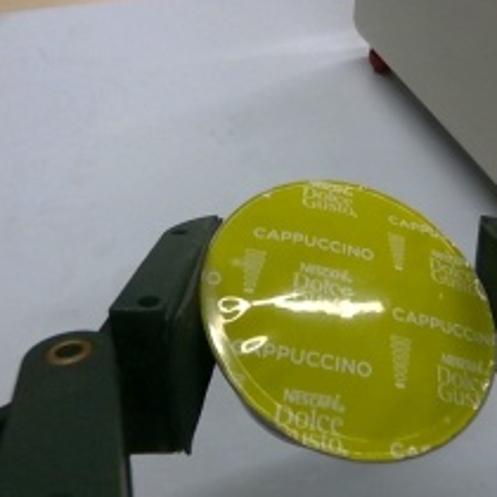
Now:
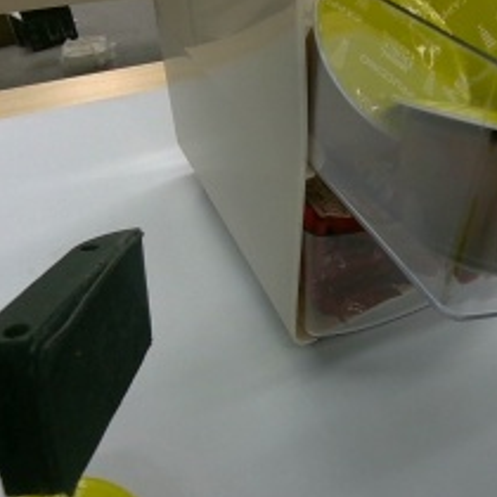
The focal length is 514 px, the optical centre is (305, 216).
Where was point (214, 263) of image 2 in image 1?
[398, 141]
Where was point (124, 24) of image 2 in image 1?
out of view
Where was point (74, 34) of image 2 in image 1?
out of view
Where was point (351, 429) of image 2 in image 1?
out of view
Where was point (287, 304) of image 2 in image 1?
out of view
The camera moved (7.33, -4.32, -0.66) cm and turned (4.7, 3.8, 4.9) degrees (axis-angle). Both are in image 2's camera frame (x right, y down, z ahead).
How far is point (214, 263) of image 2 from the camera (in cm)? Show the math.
Match in image 1: (398, 141)
Lens distortion: small
Without the rotation = (398, 141) rotated by (-4.7, -3.8, -4.9) degrees = (358, 178)
Parallax in x = 358 − 214 = 144 px
Pixels from centre = 358 − 305 = 53 px
Depth = (focal length × move right − pixels from centre × move ahead) ÷ parallax = (514 × 7.33 − 53 × (-0.66)) ÷ 144 = (3767.62 − (-34.98)) ÷ 144 = 3802.6 ÷ 144 = 26.4 cm
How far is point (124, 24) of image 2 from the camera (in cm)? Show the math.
Match in image 1: out of view, so can't triangulate
Depth by eye ≈ 211.8 cm
